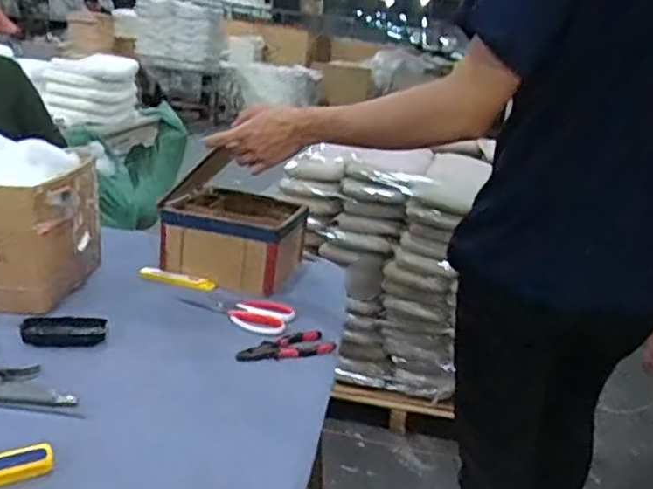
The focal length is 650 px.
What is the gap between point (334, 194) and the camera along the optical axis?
6.730 ft

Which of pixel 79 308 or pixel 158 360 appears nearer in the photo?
pixel 158 360

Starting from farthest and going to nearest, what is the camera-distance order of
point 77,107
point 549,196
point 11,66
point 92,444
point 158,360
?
point 77,107 → point 11,66 → point 549,196 → point 158,360 → point 92,444

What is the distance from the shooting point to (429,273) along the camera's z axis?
1886 mm

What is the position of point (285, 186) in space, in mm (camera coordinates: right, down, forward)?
(-134, -190, 2118)

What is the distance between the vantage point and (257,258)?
110.9cm

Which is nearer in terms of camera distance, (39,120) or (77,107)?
(39,120)

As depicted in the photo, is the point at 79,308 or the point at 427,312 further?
the point at 427,312

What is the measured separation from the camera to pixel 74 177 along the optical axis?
39.81 inches

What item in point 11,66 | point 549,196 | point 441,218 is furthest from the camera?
point 11,66

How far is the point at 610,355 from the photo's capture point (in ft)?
4.30

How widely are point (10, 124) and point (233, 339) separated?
161.1 centimetres

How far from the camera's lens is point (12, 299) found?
945 millimetres

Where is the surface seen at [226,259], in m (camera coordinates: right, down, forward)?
(-0.173, 0.027, 1.128)

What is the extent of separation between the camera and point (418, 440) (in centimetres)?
210.1

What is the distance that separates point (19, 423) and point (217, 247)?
0.47 m

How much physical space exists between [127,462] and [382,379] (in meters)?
1.52

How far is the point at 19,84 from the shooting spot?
6.888 feet

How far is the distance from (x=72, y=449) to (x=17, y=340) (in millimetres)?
250

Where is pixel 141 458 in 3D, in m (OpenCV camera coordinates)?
(-0.192, 0.222, 0.673)

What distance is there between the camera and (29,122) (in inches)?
85.35

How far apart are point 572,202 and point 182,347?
2.173 feet

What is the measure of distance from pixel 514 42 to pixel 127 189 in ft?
6.24
